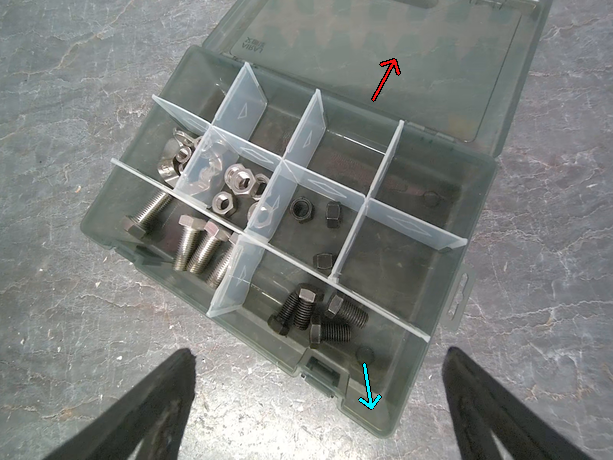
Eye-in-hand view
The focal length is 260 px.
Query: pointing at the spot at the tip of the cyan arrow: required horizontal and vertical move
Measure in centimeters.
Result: 4.1 to the right, 11.4 down
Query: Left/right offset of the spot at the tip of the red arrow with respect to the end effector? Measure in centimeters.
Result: 8.4 to the right
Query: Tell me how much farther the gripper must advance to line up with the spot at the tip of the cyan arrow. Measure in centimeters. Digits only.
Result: 5.0
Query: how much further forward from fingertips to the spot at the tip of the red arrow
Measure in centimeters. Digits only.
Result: 25.1
